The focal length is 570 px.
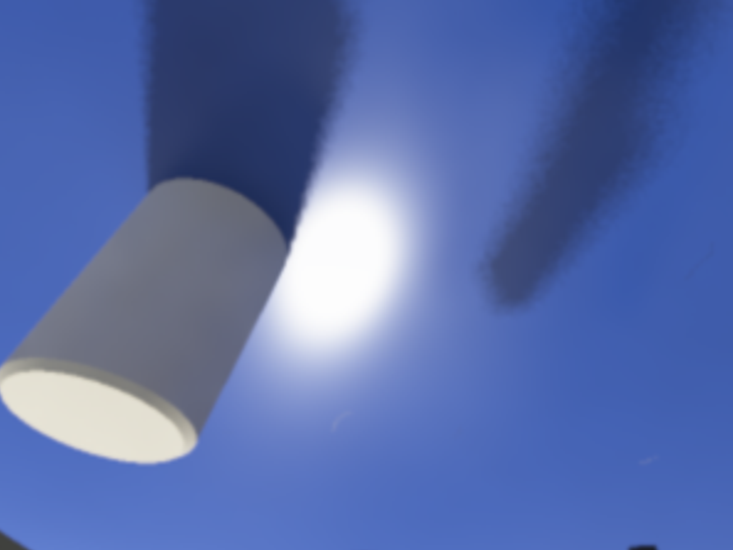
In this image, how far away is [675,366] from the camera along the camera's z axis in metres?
0.112

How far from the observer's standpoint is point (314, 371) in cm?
14.6

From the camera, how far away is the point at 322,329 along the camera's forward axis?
0.133 metres

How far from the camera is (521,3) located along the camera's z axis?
0.242ft

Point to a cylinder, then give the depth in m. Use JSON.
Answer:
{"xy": [149, 326], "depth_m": 0.088}

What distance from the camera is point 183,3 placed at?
0.089m

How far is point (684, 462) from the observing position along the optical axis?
136mm

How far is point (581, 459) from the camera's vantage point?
0.483ft

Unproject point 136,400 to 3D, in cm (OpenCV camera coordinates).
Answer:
(-2.9, 1.7, 8.4)

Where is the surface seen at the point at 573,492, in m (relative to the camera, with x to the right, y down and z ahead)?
(0.064, 0.067, 0.161)

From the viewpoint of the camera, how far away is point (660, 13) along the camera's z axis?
69 millimetres
